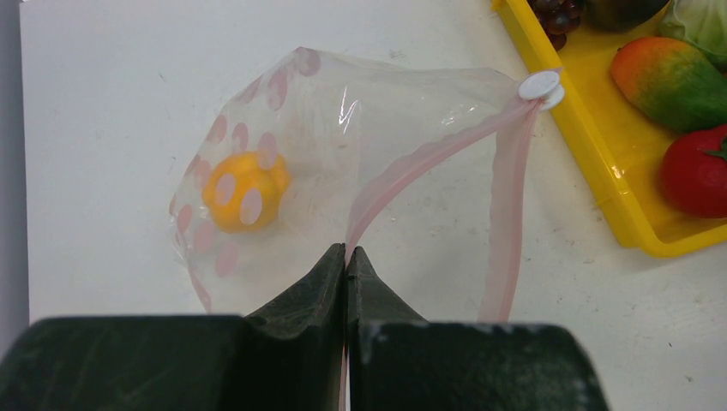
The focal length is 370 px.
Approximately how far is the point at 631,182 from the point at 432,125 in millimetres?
207

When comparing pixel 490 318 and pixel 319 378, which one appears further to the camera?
pixel 490 318

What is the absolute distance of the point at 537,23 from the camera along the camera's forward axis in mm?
353

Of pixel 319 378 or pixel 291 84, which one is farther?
pixel 291 84

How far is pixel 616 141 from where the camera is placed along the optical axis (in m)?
0.377

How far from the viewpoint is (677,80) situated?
330 mm

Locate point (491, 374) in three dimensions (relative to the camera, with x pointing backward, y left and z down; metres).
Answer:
(-0.030, -0.011, 0.013)

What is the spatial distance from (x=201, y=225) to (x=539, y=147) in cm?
37.7

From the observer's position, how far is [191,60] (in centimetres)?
46.9

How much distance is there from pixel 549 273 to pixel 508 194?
8.7cm

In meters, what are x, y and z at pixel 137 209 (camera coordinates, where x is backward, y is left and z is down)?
(-0.431, 0.262, -0.001)

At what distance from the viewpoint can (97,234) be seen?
43.0 cm

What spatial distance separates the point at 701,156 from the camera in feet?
1.007

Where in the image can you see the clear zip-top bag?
(344, 128)

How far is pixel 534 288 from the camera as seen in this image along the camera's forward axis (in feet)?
1.170

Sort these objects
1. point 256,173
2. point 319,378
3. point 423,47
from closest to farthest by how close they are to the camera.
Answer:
point 319,378, point 256,173, point 423,47

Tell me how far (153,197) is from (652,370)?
53.9 cm

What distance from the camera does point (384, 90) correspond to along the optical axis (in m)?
0.427
